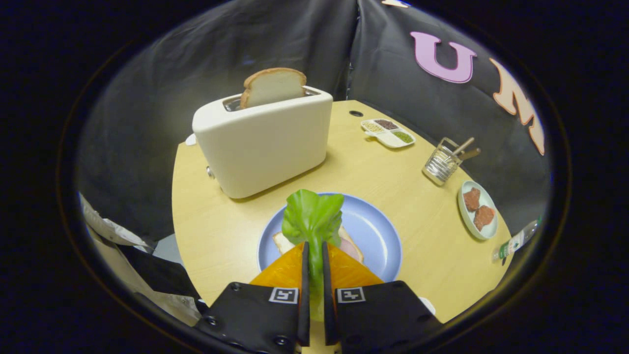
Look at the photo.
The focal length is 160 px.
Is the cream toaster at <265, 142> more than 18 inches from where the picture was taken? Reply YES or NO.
NO

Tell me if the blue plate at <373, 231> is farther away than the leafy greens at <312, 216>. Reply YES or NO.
YES

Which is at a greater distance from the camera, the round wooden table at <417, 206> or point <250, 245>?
round wooden table at <417, 206>

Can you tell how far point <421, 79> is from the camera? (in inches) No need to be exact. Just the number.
16

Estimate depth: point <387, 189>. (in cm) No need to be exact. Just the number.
32

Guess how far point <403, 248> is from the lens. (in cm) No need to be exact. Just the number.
23

